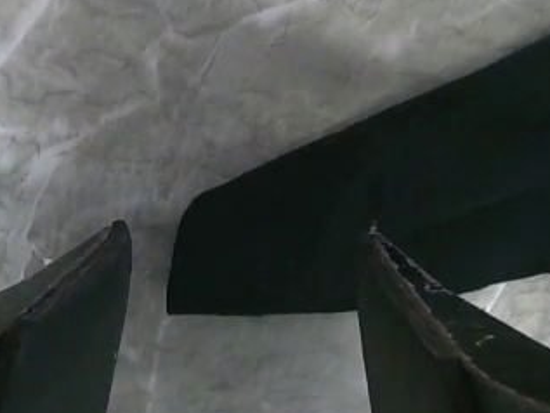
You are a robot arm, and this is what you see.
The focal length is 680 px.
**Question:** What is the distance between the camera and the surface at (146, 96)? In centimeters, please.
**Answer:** about 15 cm

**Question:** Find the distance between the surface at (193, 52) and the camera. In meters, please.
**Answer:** about 0.15 m

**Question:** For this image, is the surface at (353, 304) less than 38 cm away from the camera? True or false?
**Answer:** true

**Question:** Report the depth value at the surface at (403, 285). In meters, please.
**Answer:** about 0.11 m

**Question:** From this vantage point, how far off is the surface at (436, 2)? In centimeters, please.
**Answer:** about 16 cm

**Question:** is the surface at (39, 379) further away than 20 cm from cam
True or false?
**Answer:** false

